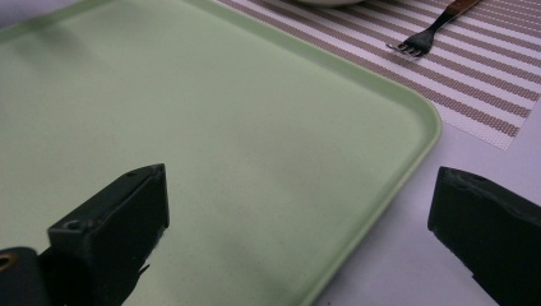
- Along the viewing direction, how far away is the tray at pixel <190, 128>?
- 19.5 centimeters
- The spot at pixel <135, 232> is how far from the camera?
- 7.0 centimeters
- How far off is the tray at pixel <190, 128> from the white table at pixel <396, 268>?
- 15.1 centimeters
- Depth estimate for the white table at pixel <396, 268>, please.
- 13.3 centimeters
